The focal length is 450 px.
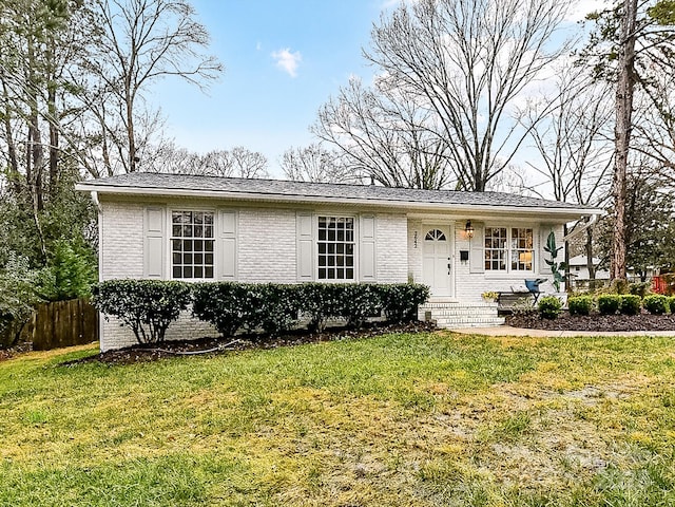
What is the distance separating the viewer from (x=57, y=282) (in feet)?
37.5

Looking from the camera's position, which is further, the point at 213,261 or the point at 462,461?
the point at 213,261

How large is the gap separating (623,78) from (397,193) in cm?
701

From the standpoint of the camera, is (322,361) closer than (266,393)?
No

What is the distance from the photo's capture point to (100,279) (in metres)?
8.84

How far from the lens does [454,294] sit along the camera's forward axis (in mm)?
11430

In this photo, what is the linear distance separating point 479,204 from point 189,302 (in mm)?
7016

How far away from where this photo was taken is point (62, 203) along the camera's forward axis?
15242mm

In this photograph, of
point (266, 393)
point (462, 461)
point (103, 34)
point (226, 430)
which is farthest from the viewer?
point (103, 34)

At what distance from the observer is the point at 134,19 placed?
17453 millimetres

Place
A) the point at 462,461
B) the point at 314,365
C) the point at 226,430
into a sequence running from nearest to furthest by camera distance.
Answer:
the point at 462,461 < the point at 226,430 < the point at 314,365

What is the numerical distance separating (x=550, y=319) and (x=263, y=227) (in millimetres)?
6508

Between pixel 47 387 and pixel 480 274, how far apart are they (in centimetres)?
939

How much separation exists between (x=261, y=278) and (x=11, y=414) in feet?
17.8

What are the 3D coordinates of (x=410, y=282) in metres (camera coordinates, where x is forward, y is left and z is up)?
(11.01, -1.78, -0.71)

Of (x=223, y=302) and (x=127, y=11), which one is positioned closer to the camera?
(x=223, y=302)

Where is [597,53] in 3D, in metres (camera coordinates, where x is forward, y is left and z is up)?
(14.37, -8.25, 6.34)

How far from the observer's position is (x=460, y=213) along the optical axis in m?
11.3

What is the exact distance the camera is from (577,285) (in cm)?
1850

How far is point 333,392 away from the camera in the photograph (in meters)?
4.73

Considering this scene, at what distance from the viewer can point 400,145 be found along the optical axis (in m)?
22.5

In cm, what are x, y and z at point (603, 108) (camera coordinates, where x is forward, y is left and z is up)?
(2027, -1192, 649)

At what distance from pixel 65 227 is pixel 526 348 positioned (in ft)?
47.1
